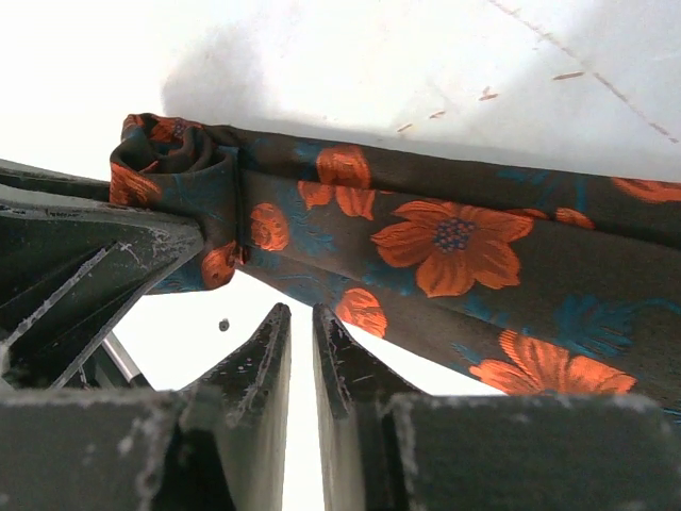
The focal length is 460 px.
The camera's distance to the spot at pixel [127, 45] comes out to 21 cm.
Along the camera's viewing axis, the spot at pixel [352, 153] is 15 cm out.
The range from the camera to the spot at pixel [528, 142] is 13 cm.
From the look of it, the spot at pixel [64, 226] is 12 cm from the camera.
